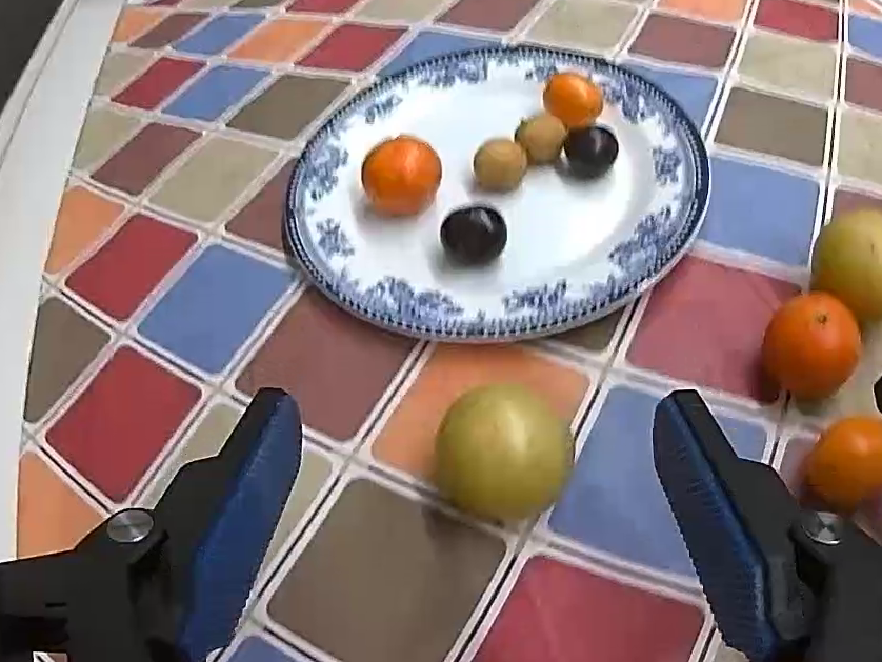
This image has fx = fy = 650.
Compute the depth of the blue-and-white plate @ (586, 247) in camera coordinates.
(a) 64.2 cm
(b) 29.8 cm
Answer:
b
Quick check: width of the small orange @ (399, 172)?
(a) 0.5 cm
(b) 2.0 cm
(c) 3.9 cm
(d) 1.0 cm
Answer:
c
Say the depth of the round tan fruit @ (861, 257).
(a) 22.8 cm
(b) 10.7 cm
Answer:
a
